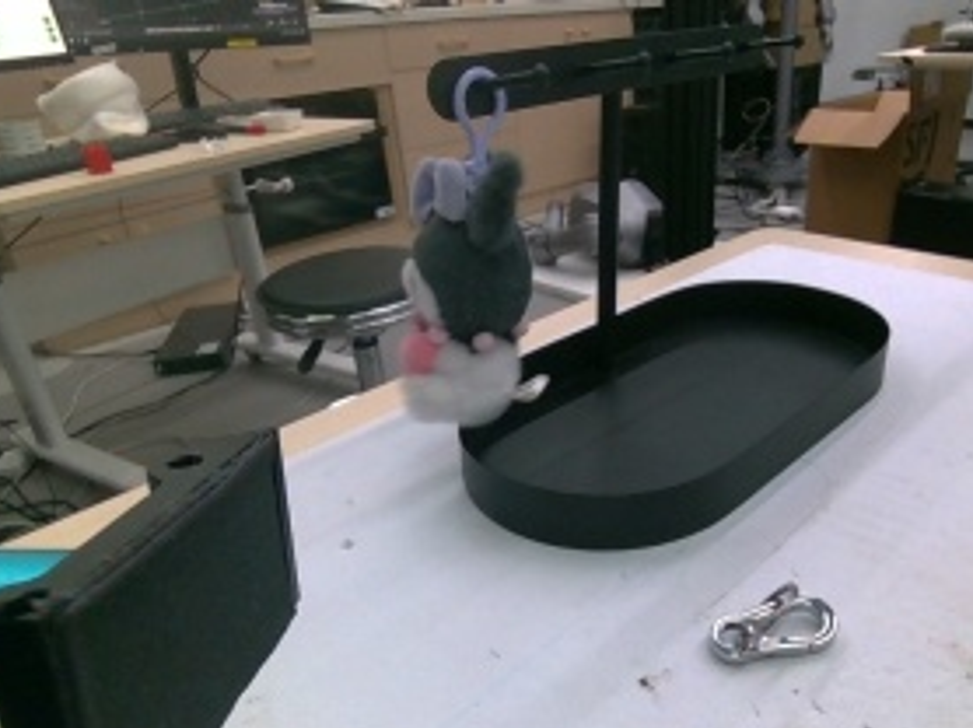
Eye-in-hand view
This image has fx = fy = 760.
> To bring the silver carabiner to the small grey plush keychain, is the motion to the right or to the left in the image?
Left
> In the wrist camera's frame, what's the left/right, up/down and forward/back translation from the black oval tray near (677, 411) to the small grey plush keychain near (467, 292)?
Left by 108 mm, up by 53 mm, back by 97 mm
> Does the silver carabiner have a width below 53 mm? Answer yes or no.
Yes
> To put the silver carabiner at the black oval tray near (677, 411), which way in the frame must it move? Answer with up or down.
Up
